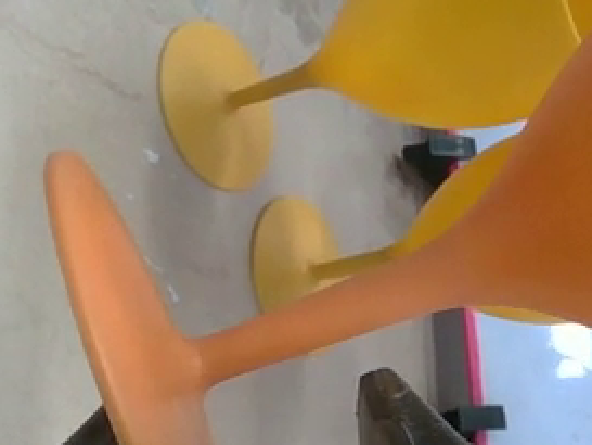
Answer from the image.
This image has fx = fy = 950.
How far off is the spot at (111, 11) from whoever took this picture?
approximately 37.1 centimetres
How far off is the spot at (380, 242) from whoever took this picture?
approximately 51.2 centimetres
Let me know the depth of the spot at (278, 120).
approximately 45.2 centimetres
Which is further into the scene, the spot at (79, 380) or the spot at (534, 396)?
the spot at (534, 396)
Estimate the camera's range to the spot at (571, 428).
approximately 50.1 centimetres
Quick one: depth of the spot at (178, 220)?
approximately 37.9 centimetres
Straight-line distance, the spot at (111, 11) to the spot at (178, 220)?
approximately 8.5 centimetres
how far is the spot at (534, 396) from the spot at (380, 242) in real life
approximately 11.7 centimetres
